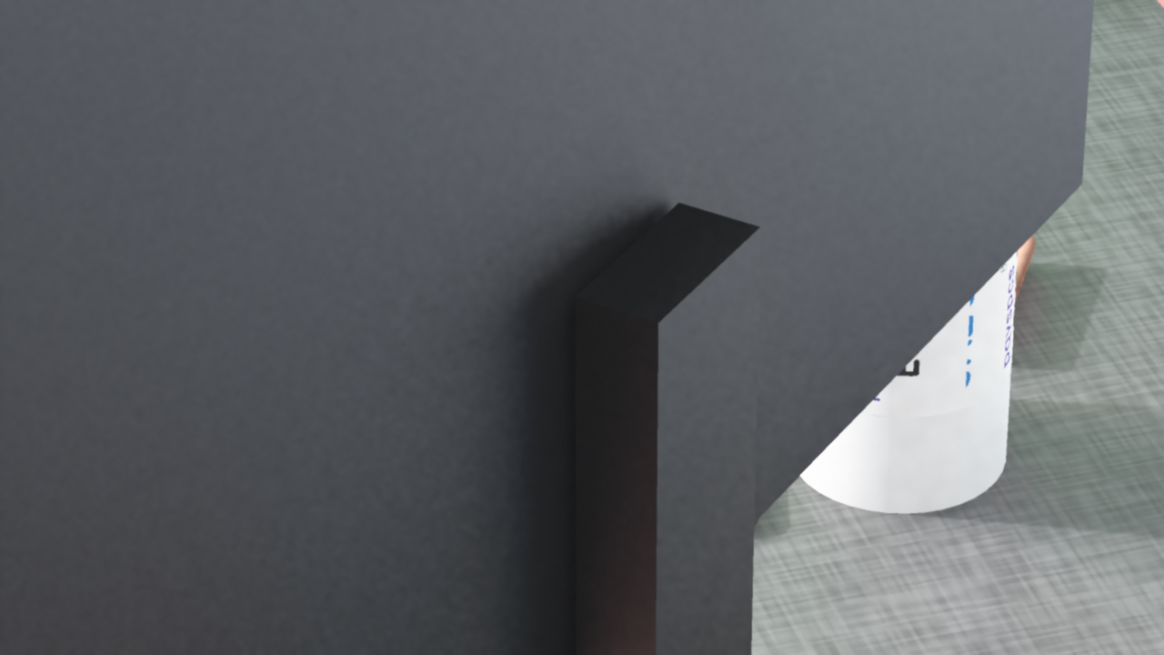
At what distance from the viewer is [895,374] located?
1.452 m

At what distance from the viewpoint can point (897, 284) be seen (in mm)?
1433

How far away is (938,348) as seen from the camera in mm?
1608

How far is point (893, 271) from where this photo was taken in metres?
1.428

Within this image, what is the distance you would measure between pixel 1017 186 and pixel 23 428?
1.791 ft

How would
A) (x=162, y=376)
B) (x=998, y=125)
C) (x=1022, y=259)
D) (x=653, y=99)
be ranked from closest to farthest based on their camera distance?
(x=162, y=376) → (x=653, y=99) → (x=998, y=125) → (x=1022, y=259)

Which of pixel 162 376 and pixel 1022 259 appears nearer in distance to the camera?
pixel 162 376

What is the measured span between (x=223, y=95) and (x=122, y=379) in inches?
2.63

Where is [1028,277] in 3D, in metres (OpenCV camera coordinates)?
(0.166, -0.019, 1.772)

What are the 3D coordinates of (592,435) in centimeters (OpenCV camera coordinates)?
(0.3, 2.9, 125.8)

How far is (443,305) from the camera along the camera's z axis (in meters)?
1.177

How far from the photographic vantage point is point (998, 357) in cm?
162.9

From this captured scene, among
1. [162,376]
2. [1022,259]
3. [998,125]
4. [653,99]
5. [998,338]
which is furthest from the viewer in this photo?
[1022,259]

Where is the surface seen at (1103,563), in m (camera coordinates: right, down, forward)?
(0.177, 0.080, 1.618)

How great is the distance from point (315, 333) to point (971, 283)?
40.8 cm

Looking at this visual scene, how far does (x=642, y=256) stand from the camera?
1.255 meters

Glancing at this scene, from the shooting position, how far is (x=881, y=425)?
5.330 feet

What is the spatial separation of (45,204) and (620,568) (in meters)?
0.312

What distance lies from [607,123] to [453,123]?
8.4 cm

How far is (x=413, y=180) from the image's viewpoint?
114.5 cm

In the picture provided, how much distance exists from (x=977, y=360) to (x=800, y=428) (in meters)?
0.232

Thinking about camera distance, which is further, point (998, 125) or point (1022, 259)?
point (1022, 259)

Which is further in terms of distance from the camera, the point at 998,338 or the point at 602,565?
the point at 998,338
